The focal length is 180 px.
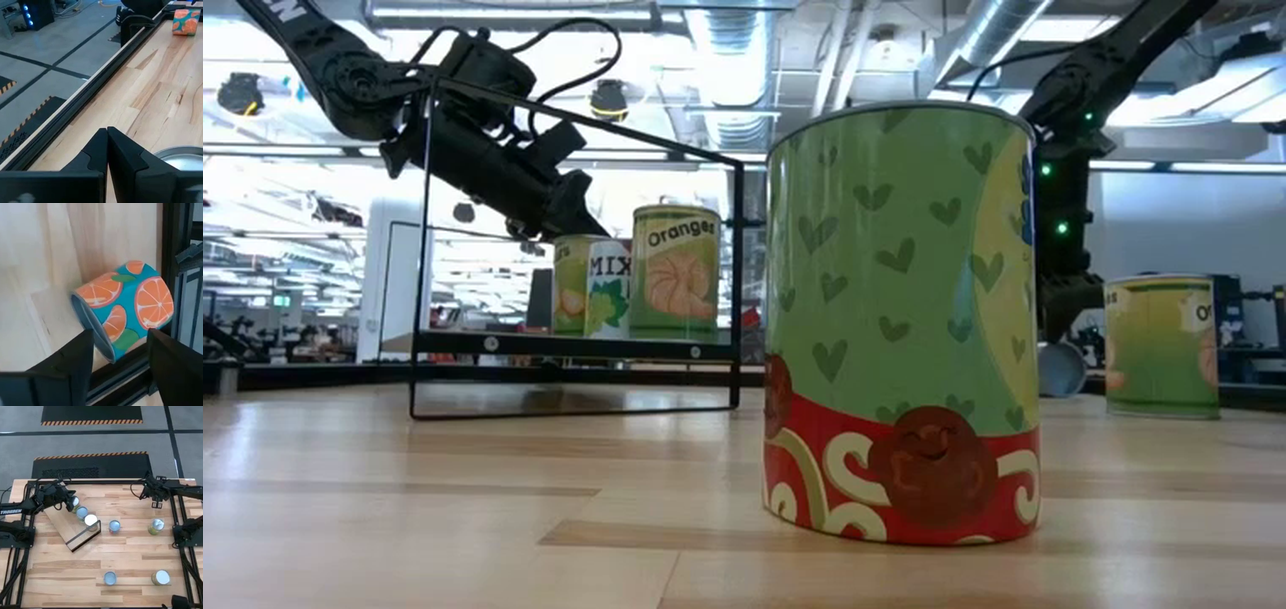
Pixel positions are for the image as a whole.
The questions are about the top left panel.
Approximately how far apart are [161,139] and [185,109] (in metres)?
0.078

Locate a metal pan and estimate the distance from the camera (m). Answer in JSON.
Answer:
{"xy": [172, 153], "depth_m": 0.245}

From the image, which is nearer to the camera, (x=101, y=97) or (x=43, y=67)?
(x=101, y=97)

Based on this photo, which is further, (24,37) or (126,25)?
(24,37)

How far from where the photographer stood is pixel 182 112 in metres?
0.313

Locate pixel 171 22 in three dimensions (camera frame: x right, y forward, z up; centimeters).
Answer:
(21.8, 58.5, 24.5)

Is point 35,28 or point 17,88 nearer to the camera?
point 17,88

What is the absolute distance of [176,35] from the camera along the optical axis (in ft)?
1.701

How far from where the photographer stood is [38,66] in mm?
2218

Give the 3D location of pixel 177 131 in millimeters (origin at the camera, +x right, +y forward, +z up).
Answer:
(115, 287, -45)

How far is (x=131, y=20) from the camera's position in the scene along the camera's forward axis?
0.545 meters

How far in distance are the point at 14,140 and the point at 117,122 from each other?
49.0 cm

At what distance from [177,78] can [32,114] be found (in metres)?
1.436

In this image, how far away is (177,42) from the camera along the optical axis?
1.610 ft

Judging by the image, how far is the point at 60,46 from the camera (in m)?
2.553

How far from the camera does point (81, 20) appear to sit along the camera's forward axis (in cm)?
323.0

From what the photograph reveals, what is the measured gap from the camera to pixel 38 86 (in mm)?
1913

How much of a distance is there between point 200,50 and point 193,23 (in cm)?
8.4
